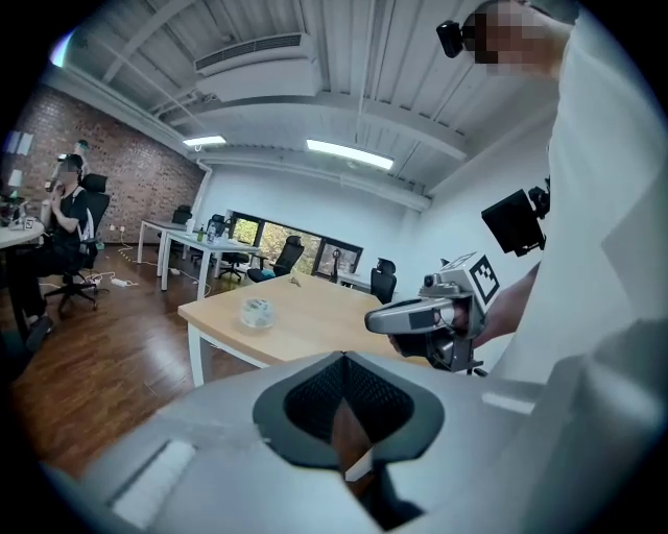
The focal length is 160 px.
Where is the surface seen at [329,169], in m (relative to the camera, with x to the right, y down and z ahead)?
(-0.159, -1.799, 2.531)

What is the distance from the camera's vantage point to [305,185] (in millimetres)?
3085

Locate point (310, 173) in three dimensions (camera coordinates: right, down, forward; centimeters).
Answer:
(-50.5, -176.5, 259.4)

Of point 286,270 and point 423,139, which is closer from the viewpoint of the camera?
point 423,139

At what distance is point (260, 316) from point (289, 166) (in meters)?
3.037

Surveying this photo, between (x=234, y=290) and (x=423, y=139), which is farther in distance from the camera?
(x=423, y=139)

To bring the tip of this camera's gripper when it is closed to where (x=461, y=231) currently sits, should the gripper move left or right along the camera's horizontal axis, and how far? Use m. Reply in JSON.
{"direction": "right", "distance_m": 1.339}

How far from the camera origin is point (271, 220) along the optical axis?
126.65 inches

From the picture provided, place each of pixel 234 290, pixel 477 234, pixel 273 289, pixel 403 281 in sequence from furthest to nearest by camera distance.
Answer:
1. pixel 403 281
2. pixel 477 234
3. pixel 273 289
4. pixel 234 290

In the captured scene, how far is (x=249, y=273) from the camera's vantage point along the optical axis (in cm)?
195.3

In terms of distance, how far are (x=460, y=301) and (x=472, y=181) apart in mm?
2041

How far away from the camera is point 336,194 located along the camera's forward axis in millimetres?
3068

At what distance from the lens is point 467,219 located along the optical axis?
4.514 ft

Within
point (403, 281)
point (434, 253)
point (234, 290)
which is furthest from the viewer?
point (403, 281)

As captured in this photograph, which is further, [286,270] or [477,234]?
[286,270]

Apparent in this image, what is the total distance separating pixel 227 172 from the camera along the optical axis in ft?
10.149

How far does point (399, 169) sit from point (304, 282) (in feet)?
8.817

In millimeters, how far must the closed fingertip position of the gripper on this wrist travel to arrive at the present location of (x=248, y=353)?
318

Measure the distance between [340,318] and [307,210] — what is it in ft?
9.702

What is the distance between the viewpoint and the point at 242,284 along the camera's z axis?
2580 millimetres

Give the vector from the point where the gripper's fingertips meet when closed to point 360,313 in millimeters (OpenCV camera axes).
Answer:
(114, 183, 726)

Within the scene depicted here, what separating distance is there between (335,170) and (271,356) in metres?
2.955

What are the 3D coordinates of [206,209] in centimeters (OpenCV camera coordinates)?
(-334.9, -155.3, 317.1)

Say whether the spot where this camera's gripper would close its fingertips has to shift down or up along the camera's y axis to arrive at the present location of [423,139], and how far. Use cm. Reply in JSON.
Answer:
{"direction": "up", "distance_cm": 152.8}

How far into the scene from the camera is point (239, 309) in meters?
0.455

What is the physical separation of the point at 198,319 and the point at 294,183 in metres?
3.480

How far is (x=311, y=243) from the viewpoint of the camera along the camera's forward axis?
338.5cm
